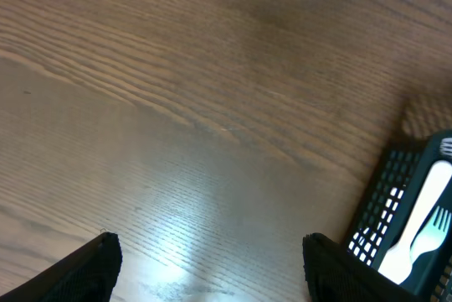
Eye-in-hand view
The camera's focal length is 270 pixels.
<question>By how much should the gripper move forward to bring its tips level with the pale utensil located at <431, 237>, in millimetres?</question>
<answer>About 164 millimeters along the axis.</answer>
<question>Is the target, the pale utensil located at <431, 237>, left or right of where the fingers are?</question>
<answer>It's right for the pale utensil located at <431, 237>.</answer>
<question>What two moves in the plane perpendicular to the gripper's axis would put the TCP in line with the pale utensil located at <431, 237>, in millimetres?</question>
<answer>The gripper should go 258 millimeters to the right and 153 millimeters down.</answer>
